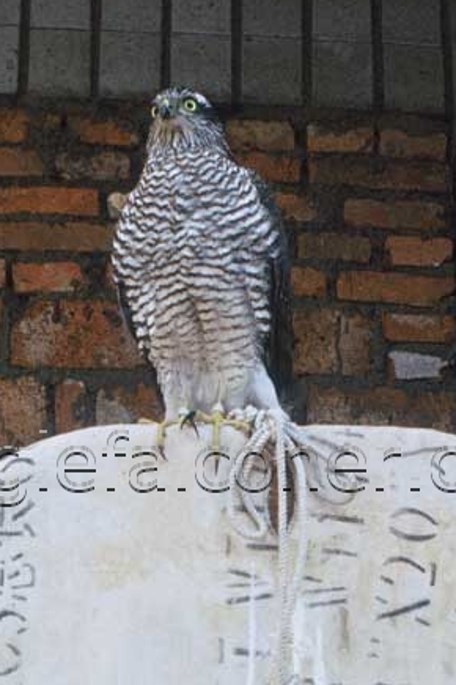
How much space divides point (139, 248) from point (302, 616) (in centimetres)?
109

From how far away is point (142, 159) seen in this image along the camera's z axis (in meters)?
2.91

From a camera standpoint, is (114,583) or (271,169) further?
(271,169)

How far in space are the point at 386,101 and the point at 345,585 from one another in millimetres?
1592

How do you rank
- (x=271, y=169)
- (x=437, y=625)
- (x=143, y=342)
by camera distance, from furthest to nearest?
(x=271, y=169) > (x=143, y=342) > (x=437, y=625)

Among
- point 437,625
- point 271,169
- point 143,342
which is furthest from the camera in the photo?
point 271,169

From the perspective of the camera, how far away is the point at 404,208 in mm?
2897

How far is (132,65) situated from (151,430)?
1.52 meters

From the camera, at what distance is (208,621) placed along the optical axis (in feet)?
4.83

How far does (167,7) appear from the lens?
297 centimetres

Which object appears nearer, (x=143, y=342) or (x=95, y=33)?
(x=143, y=342)

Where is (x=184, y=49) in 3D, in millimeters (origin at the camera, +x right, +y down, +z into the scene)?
(-77, -521, 2954)

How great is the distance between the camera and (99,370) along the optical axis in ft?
9.18

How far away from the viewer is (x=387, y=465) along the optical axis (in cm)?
154

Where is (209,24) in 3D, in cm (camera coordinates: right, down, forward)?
(-3, -57, 296)

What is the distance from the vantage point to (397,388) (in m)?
2.79

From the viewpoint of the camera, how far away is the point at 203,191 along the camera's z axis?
246 centimetres

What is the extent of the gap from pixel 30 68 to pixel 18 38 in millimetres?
62

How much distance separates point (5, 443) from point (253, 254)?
1.94 feet

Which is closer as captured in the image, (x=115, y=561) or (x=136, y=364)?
(x=115, y=561)

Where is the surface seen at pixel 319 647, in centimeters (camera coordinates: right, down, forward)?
(8, 28, 147)

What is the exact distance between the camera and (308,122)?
294cm

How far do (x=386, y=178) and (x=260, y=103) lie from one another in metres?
0.26
